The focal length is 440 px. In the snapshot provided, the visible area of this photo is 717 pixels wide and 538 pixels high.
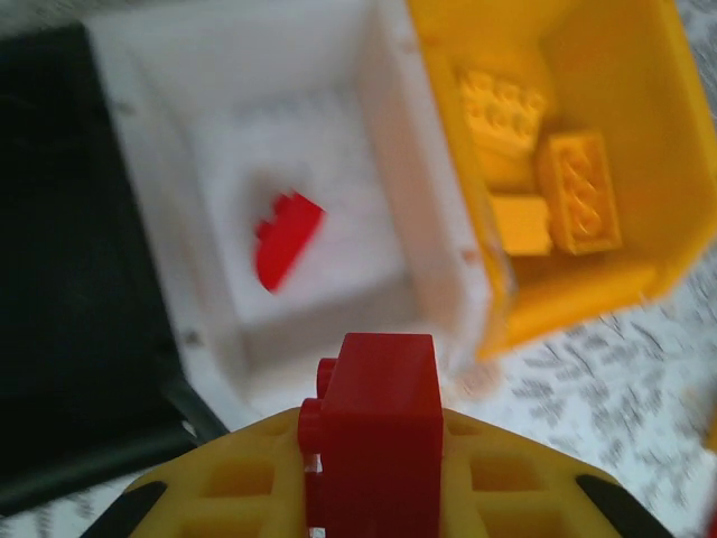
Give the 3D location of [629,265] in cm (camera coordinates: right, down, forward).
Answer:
(14.1, -0.2, 22.9)

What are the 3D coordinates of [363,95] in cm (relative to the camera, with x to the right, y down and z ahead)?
(0.1, -9.5, 23.8)

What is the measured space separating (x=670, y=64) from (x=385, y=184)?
0.142 m

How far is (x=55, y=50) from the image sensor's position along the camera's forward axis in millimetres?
157

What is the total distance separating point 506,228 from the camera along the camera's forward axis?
0.785 feet

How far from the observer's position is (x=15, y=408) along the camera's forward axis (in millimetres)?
216

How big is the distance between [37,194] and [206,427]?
151mm

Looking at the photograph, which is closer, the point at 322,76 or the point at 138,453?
the point at 138,453

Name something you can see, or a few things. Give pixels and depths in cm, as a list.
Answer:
- orange-yellow bin (663, 213): 21.9 cm
- red brick (376, 420): 6.7 cm
- black bin (67, 247): 22.3 cm
- white bin (387, 191): 24.7 cm

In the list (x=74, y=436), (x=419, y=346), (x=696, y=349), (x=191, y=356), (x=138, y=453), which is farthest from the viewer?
(x=696, y=349)

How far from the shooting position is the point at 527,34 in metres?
0.250

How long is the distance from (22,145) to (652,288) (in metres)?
0.336

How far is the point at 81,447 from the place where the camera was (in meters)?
0.194

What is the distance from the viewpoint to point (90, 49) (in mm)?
159

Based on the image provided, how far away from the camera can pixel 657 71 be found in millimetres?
200

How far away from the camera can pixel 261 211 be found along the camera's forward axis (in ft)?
0.783

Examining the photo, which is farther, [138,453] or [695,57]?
[695,57]
